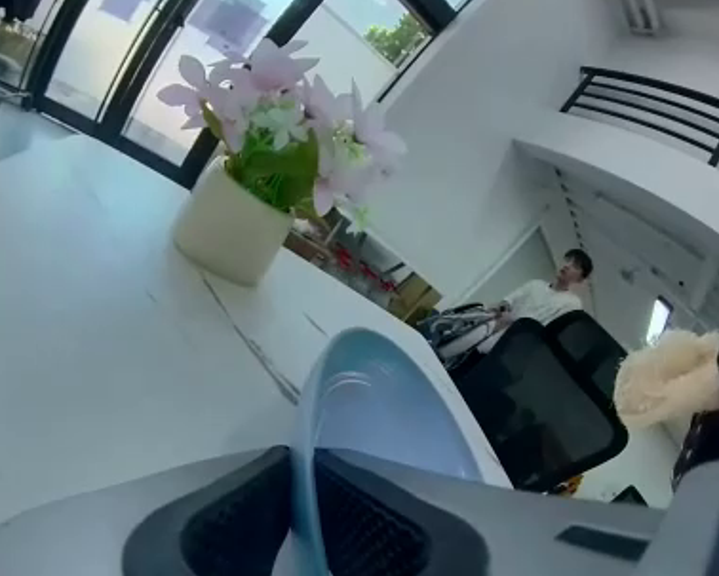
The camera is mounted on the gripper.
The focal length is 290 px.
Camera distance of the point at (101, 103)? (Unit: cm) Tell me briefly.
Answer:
Estimated at 142.0 centimetres.
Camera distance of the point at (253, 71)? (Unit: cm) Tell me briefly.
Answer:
Estimated at 17.3 centimetres.
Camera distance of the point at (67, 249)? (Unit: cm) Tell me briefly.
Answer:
Estimated at 12.1 centimetres.
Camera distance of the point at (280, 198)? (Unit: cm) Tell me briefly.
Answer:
Estimated at 21.8 centimetres.
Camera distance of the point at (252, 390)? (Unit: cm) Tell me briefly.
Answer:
Estimated at 16.3 centimetres.
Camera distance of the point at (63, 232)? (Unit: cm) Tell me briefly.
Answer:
Estimated at 12.5 centimetres.
